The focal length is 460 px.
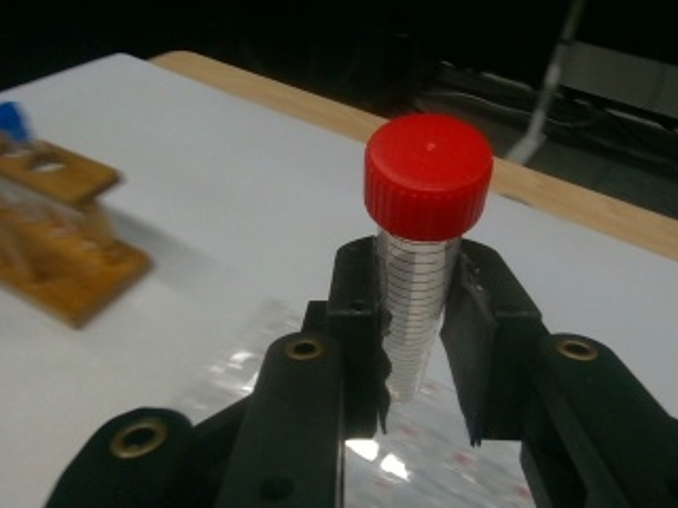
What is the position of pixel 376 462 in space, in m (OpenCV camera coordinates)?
(0.019, 0.108, 0.236)

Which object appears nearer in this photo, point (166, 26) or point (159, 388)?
point (159, 388)

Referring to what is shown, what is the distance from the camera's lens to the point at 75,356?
0.964 feet

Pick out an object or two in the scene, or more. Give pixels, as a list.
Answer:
- clear plate [238,371]
- red-capped tube [424,244]

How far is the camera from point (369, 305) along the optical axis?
7.6cm

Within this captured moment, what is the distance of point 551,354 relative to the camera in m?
0.066

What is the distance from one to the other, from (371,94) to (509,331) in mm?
1649

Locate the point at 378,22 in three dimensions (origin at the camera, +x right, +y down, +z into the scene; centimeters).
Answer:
(12.7, -73.9, 145.5)

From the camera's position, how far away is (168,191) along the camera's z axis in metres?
0.418

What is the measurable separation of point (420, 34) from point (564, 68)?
19.91 inches

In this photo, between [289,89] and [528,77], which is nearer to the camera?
[289,89]

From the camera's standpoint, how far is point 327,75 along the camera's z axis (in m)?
1.605

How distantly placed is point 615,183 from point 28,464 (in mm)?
1738

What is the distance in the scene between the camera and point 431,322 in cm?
9.3

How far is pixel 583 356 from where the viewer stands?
0.217 ft

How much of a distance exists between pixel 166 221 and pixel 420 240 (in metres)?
0.361

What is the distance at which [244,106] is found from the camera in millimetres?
538

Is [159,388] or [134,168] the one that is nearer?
[159,388]
